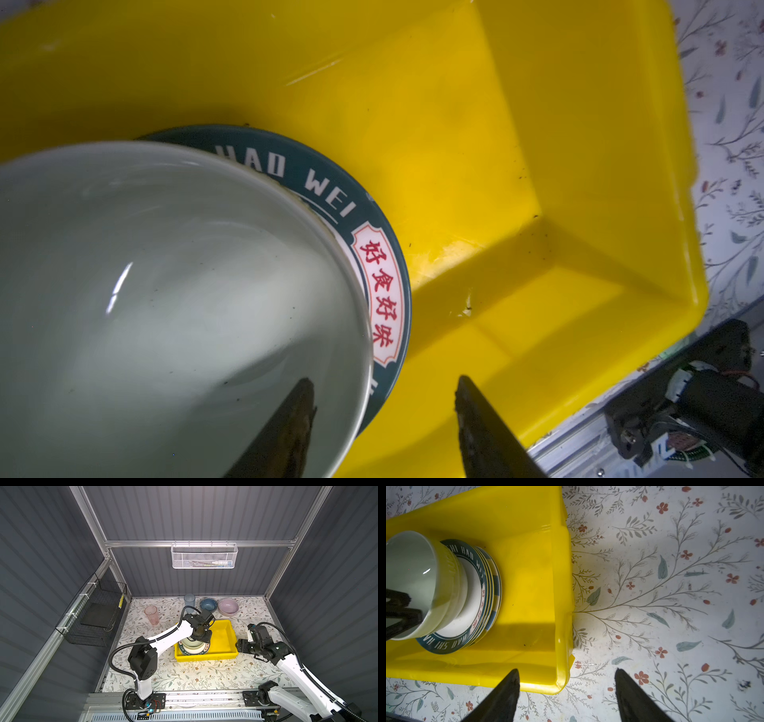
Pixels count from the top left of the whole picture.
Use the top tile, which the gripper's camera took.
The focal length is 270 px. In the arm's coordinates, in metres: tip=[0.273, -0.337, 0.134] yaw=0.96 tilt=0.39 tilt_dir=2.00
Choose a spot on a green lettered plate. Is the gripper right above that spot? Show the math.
Green lettered plate: pixel (330, 194)
Spot straight below the gripper: (370, 361)
Offset right in the image: about -0.013 m
Offset up in the image: about 0.067 m
Image right, in the arm's axes = (cos(yaw), sin(yaw)) = (cos(0.96), sin(0.96)) = (0.574, 0.819)
Image up, in the arm's axes = (-sin(yaw), cos(yaw)) = (-0.819, 0.574)
Move = offset right * image right + offset up * image up = -0.013 * (0.574, 0.819) + 0.067 * (-0.819, 0.574) = (-0.062, 0.028) m
New position = tip + move = (0.273, -0.337) + (-0.062, 0.028) = (0.211, -0.309) m
Length of the move = sqrt((-0.062)^2 + 0.028^2) = 0.068 m
Lined up (within 0.02 m)? 0.068 >= 0.02, so no
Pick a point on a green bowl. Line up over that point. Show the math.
Green bowl: pixel (165, 269)
Spot straight below the gripper: (370, 361)
Offset right in the image: about -0.100 m
Offset up in the image: about 0.030 m
Image right, in the arm's axes = (cos(yaw), sin(yaw)) = (cos(0.96), sin(0.96)) = (0.574, 0.819)
Image up, in the arm's axes = (-sin(yaw), cos(yaw)) = (-0.819, 0.574)
Move = offset right * image right + offset up * image up = -0.100 * (0.574, 0.819) + 0.030 * (-0.819, 0.574) = (-0.082, -0.065) m
New position = tip + move = (0.273, -0.337) + (-0.082, -0.065) = (0.191, -0.402) m
Length of the move = sqrt((-0.082)^2 + (-0.065)^2) = 0.105 m
Lined up before moving (within 0.02 m)? 0.105 >= 0.02, so no
